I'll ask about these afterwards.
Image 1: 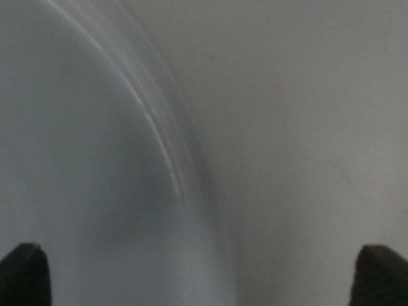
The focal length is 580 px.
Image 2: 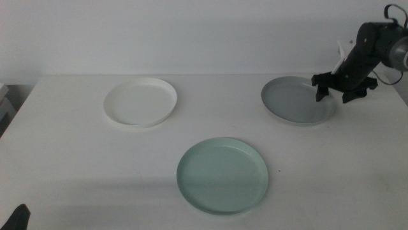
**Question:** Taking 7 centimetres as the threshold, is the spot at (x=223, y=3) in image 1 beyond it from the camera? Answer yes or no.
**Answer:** yes

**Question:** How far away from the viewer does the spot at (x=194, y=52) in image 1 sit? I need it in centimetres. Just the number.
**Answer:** 13.6

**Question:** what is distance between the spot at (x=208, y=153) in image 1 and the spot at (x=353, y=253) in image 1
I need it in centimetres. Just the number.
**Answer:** 4.0

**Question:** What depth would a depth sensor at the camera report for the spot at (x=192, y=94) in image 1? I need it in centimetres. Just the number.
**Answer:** 13.6

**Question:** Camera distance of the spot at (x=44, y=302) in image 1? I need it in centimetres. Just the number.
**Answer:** 11.4

